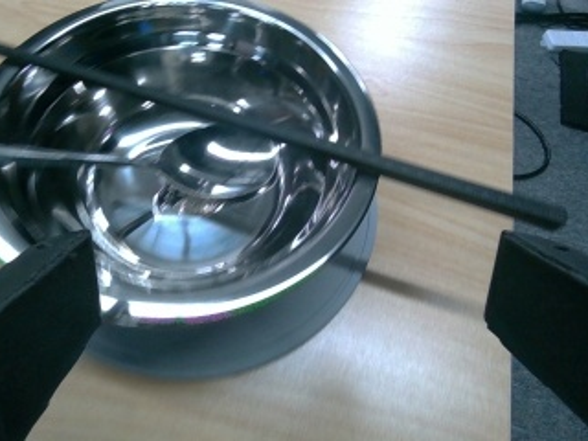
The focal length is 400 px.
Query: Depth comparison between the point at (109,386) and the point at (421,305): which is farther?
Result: point at (421,305)
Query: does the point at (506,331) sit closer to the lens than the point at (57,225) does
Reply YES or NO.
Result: YES
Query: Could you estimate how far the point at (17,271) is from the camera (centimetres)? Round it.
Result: 6
